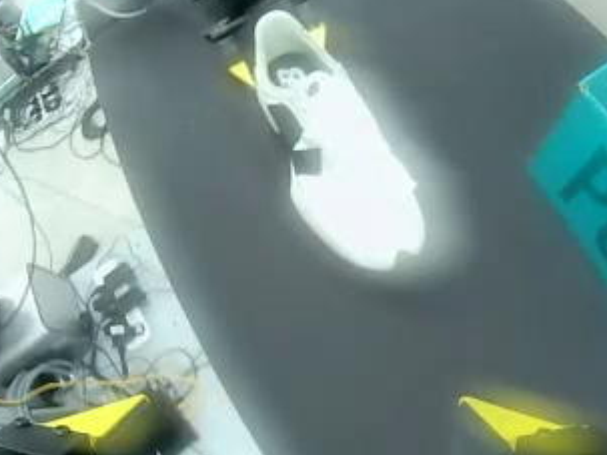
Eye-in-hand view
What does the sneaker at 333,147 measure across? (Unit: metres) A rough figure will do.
About 0.09 metres.
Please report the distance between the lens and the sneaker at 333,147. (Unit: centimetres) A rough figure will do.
About 37 centimetres.
